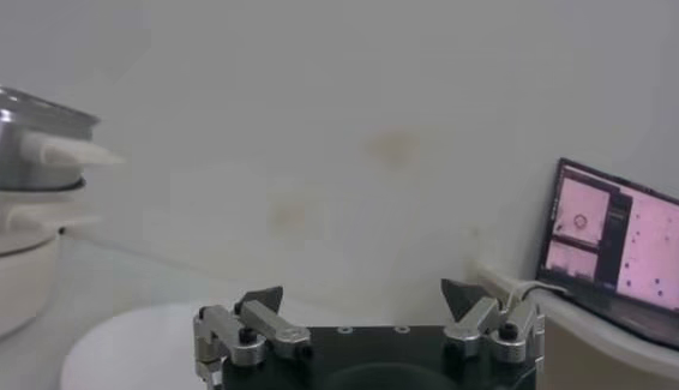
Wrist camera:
The steamer at [8, 139] vs the spot at pixel [634, 222]: is the first one farther from the camera? (yes/no)
Answer:
No.
How far does the camera sit from the plate at [139, 355]?
Answer:
About 39.1 centimeters.
distance camera the spot at pixel [299, 207]
Answer:
About 73.3 centimeters.
How far is the steamer at [8, 139] away from the plate at [139, 355]?
Answer:
About 22.6 centimeters.
need distance the spot at pixel [634, 222] to the spot at pixel [611, 47]
Answer:
About 36.6 centimeters.
the depth at the spot at pixel [611, 47]?
Answer:
About 80.3 centimeters.
Q: distance between the spot at pixel [510, 166] and the spot at pixel [491, 120]?
Answer:
About 10.0 centimeters.
